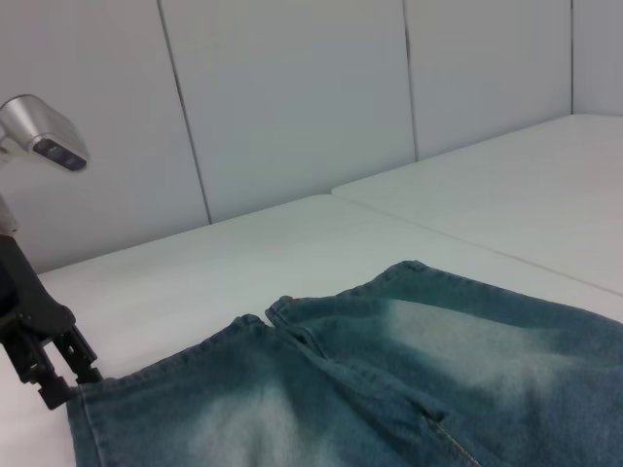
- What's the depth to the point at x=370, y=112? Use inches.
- 39 in
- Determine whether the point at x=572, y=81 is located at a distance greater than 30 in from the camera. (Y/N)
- Y
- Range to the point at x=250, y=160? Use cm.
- 93 cm
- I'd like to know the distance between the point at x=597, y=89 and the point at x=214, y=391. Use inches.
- 39 in
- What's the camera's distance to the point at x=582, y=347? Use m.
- 0.44 m
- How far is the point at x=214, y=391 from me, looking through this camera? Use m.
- 0.47 m
